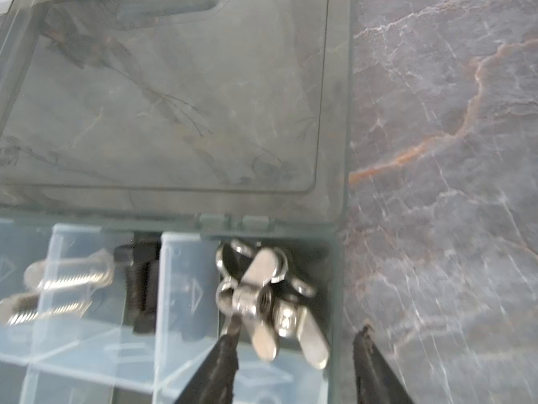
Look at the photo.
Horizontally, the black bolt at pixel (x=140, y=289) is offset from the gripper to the left.
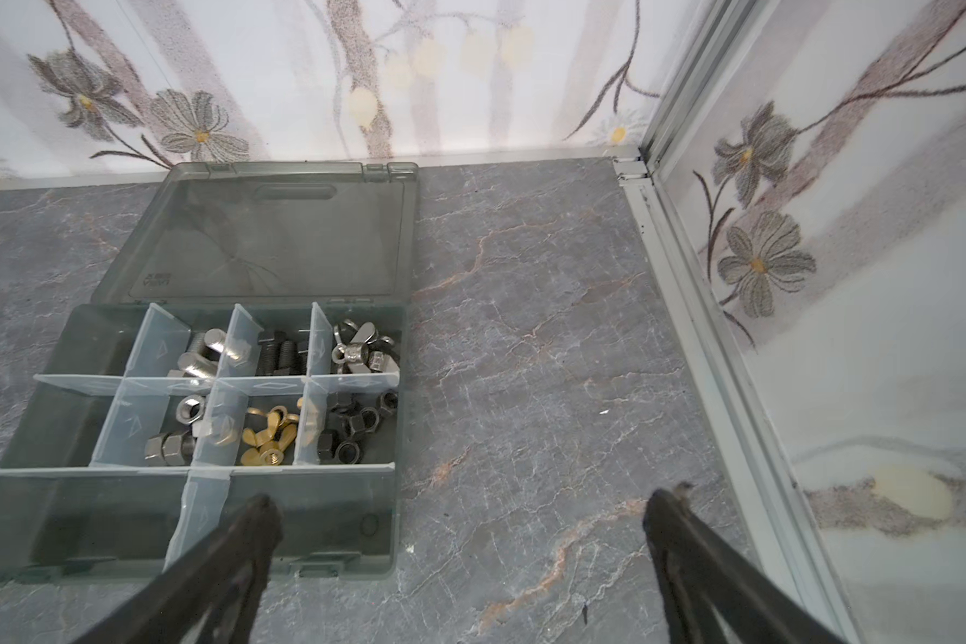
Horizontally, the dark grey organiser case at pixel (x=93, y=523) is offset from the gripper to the left.
